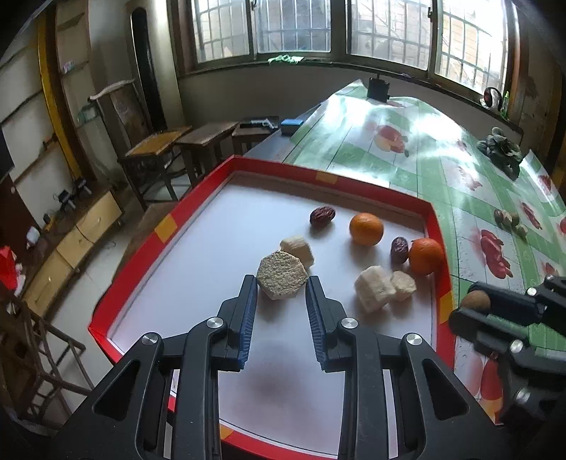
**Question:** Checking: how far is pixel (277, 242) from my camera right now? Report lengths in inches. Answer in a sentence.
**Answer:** The camera sees pixel (277, 242) at a depth of 8.1 in.

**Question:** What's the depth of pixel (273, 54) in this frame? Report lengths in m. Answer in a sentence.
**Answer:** Measured from the camera, pixel (273, 54) is 1.220 m away.

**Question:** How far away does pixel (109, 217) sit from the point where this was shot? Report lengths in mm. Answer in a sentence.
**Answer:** Pixel (109, 217) lies at roughly 1197 mm from the camera.

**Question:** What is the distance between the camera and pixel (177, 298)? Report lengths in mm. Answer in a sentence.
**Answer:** The depth of pixel (177, 298) is 164 mm.

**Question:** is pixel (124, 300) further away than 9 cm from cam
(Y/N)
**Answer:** Y

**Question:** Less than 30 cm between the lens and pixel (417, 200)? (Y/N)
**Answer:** Y

